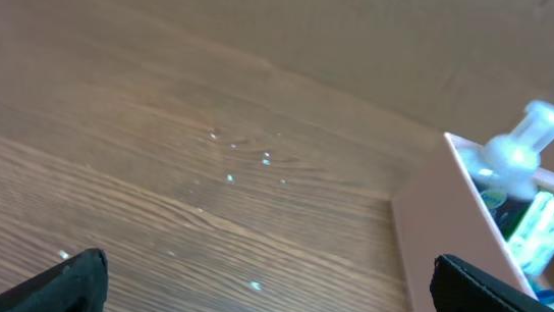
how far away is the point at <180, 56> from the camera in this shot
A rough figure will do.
~0.48 meters.
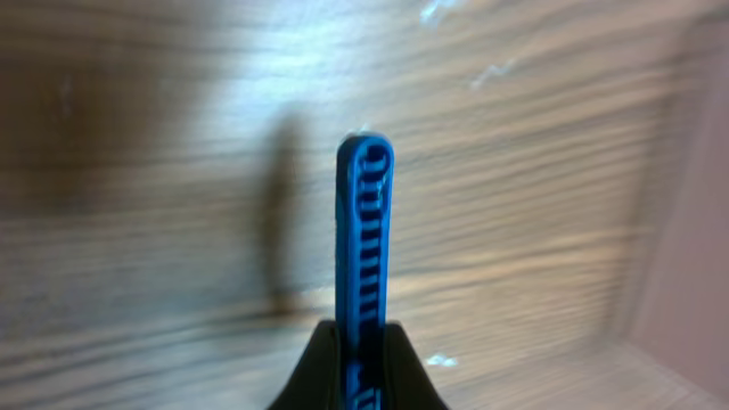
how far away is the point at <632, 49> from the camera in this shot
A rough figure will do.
~0.16 meters.
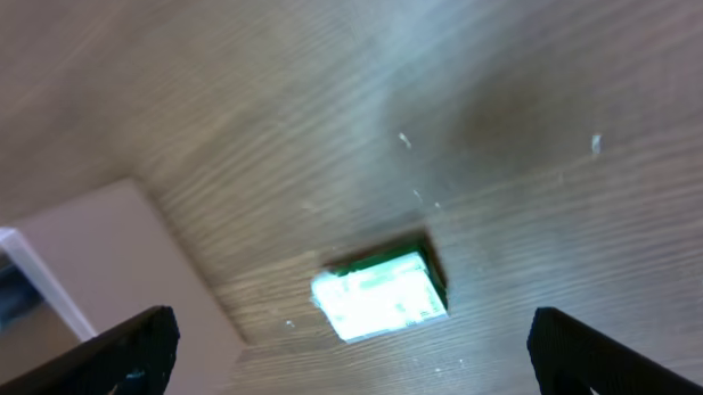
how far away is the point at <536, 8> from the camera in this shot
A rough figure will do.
~0.21 meters.
